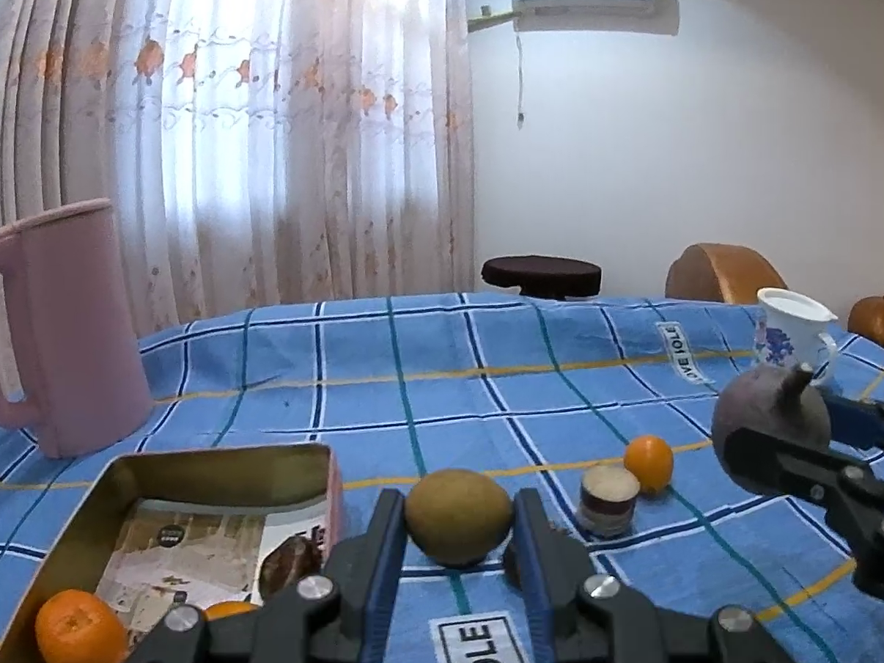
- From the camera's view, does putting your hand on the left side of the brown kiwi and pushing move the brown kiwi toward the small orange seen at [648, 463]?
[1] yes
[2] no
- 1
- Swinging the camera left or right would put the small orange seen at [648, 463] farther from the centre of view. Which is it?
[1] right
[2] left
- 2
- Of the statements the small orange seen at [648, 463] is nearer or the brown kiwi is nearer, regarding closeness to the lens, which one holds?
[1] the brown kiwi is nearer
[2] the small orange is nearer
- 1
